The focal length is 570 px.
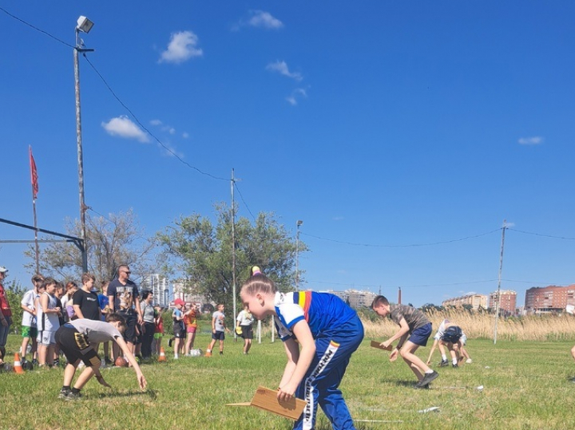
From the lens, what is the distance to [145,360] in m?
14.0

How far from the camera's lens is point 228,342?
30.6 metres

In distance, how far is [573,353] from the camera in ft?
35.2

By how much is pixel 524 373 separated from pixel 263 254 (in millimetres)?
45693

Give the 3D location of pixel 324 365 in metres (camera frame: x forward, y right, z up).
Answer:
(4.83, 0.32, -1.29)

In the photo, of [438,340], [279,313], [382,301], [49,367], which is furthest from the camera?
[438,340]

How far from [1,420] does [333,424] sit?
3.50m

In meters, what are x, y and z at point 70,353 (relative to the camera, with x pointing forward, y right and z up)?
(7.30, -2.75, -1.77)

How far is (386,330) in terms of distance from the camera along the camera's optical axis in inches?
1397

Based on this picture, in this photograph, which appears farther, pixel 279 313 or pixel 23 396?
pixel 23 396

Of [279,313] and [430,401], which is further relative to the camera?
[430,401]

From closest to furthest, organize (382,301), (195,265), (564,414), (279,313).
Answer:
1. (279,313)
2. (564,414)
3. (382,301)
4. (195,265)

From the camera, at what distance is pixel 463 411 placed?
7.15m

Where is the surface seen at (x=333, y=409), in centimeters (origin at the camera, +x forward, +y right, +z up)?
(494, 40, -170)

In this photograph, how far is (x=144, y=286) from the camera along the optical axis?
5156 cm

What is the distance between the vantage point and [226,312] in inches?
2163

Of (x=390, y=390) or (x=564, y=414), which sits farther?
(x=390, y=390)

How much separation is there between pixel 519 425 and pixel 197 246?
53387mm

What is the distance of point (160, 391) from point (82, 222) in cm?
1007

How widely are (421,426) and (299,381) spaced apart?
2282 millimetres

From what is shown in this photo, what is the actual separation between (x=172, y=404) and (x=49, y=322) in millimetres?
5376

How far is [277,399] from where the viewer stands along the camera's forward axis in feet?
14.7

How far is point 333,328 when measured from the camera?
494 centimetres
